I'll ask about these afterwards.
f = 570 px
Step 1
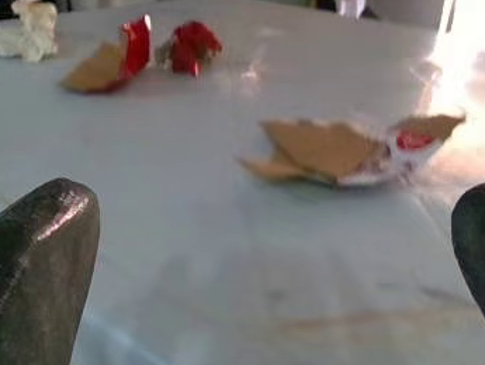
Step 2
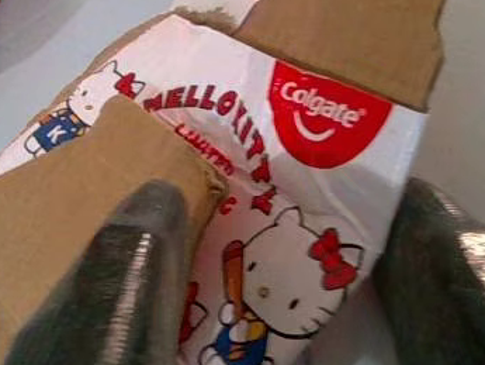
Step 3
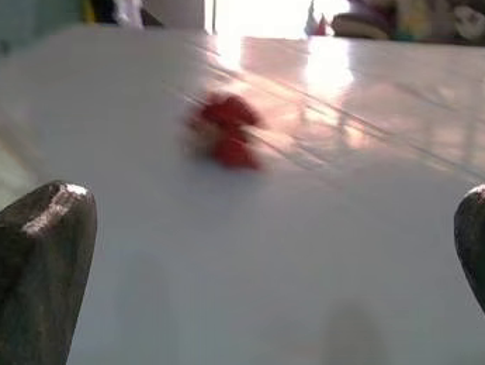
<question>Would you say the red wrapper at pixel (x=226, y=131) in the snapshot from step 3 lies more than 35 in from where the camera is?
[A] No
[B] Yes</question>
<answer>[A] No</answer>
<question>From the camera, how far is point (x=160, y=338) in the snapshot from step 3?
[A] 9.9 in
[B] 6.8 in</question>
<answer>[A] 9.9 in</answer>
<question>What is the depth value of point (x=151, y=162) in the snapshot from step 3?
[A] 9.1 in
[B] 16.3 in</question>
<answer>[B] 16.3 in</answer>
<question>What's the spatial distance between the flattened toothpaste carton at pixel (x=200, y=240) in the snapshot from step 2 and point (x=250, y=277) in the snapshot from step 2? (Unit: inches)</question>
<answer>0.6 in</answer>
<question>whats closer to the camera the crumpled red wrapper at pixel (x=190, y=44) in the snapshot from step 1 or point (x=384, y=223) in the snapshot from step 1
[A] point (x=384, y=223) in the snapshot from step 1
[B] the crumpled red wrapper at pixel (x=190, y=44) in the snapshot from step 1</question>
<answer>[A] point (x=384, y=223) in the snapshot from step 1</answer>
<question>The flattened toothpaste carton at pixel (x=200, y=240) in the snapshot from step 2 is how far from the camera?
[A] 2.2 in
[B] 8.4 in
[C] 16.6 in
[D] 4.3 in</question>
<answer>[D] 4.3 in</answer>
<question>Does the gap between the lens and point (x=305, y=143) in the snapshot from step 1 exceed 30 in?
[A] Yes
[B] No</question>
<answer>[B] No</answer>
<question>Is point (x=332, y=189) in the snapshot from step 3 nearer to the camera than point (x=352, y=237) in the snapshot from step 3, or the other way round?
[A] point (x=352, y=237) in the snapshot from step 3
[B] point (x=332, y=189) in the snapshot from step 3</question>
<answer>[A] point (x=352, y=237) in the snapshot from step 3</answer>
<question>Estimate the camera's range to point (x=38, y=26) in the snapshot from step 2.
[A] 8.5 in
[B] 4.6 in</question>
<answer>[A] 8.5 in</answer>
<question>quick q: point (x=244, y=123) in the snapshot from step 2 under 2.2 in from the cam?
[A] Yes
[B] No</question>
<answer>[B] No</answer>
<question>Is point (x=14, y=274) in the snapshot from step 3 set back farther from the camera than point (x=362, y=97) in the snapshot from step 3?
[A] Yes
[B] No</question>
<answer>[B] No</answer>
